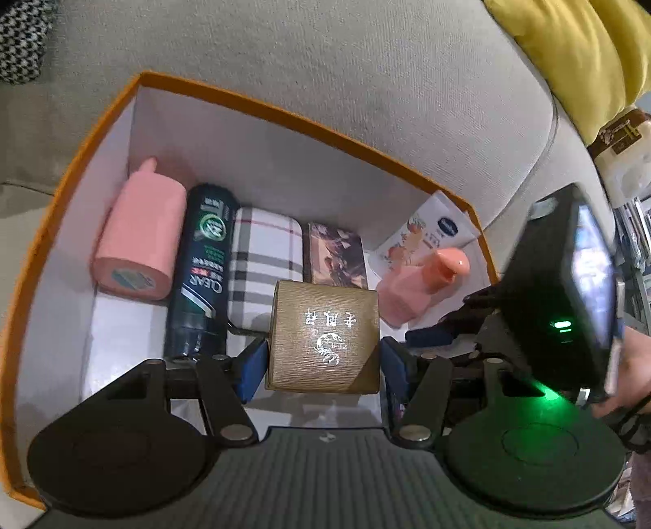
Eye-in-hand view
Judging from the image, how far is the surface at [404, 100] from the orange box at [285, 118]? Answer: About 11 cm, straight-line.
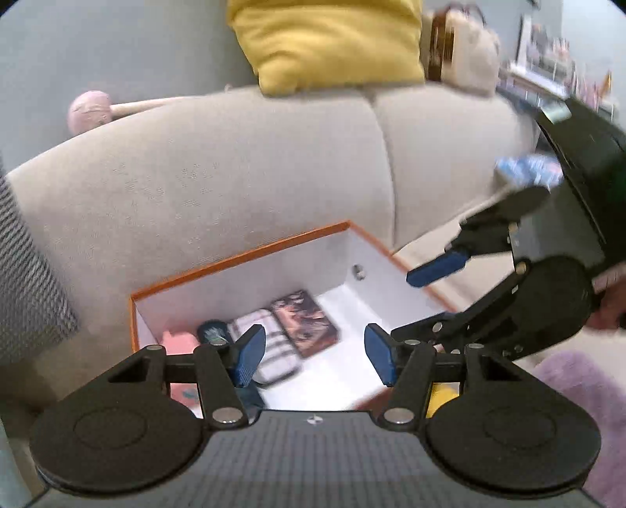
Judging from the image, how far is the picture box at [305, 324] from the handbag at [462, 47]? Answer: About 71 cm, straight-line.
